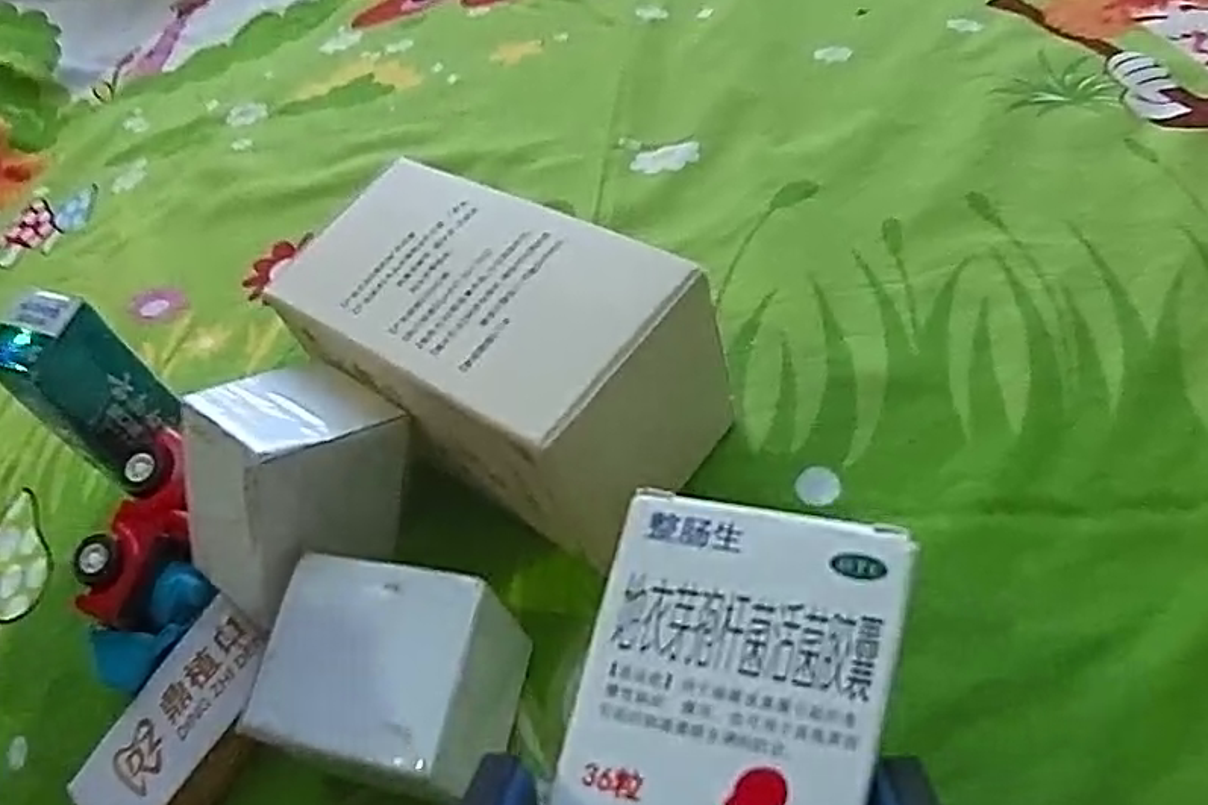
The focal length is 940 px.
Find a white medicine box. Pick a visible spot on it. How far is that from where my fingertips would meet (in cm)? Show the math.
Where the fingertips would meet: pixel (710, 795), depth ≈ 12.9 cm
White medicine box: pixel (725, 757), depth ≈ 11.6 cm
Forward = object depth - fingertip depth = 11.6 - 12.9 = -1.3 cm
Right of the fingertips ≈ 0.2 cm
Down from the fingertips ≈ -0.9 cm
Straight-line distance = sqrt(forward^2 + right^2 + down^2) = sqrt((-1.3)^2 + 0.2^2 + (-0.9)^2) = 1.6 cm
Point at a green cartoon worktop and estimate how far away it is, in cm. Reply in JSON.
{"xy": [993, 346], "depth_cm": 21.8}
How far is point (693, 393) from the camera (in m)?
0.194
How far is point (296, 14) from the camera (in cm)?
37.9
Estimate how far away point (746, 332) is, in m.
0.230
